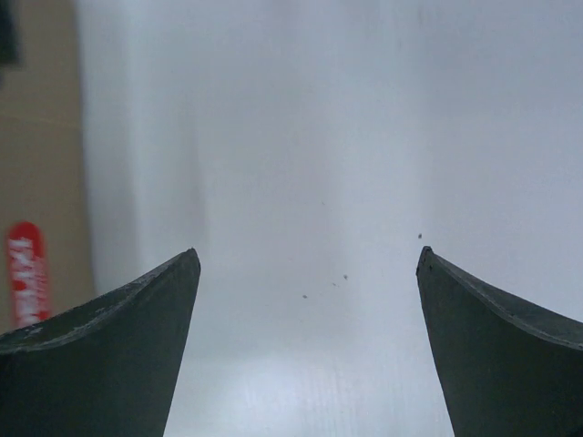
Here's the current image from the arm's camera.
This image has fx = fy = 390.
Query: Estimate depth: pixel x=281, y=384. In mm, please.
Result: 282
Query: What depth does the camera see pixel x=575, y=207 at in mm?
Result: 230
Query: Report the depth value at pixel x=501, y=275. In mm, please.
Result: 243
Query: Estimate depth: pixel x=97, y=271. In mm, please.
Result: 306
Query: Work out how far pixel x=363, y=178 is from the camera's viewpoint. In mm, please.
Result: 257
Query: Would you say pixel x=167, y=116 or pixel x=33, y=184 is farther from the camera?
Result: pixel x=167, y=116
